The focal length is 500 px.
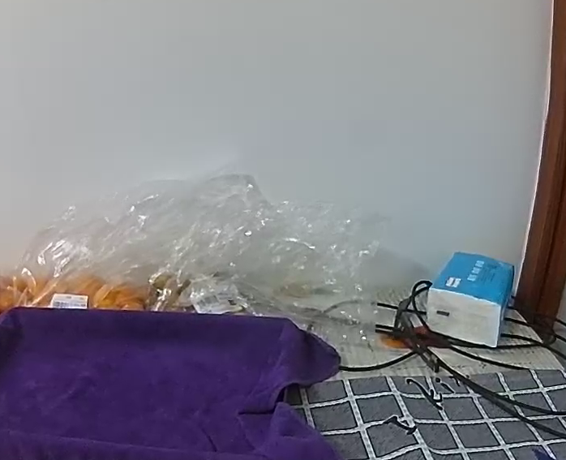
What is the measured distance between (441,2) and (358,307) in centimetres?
41.0

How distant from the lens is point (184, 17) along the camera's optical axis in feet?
1.874

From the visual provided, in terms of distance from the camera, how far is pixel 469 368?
1.610 ft

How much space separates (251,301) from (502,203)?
0.384 meters

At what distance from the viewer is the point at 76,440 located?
326 mm

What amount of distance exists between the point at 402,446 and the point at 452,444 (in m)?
0.048

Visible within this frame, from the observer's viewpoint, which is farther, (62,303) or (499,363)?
(62,303)

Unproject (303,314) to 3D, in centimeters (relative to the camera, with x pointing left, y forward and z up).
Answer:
(-2.3, 55.4, -9.4)

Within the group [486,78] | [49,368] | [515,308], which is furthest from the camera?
[515,308]

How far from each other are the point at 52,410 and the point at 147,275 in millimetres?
224

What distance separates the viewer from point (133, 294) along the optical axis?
0.575 metres

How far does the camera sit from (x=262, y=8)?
1.886 feet

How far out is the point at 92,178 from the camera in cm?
62.0

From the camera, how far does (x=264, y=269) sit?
0.588m

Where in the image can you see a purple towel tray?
(125, 385)

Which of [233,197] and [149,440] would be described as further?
[233,197]

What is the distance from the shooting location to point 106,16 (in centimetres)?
56.1

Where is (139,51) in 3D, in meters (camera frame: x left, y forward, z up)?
(0.172, 0.580, 0.230)

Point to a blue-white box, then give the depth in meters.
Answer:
(469, 298), 0.524 meters
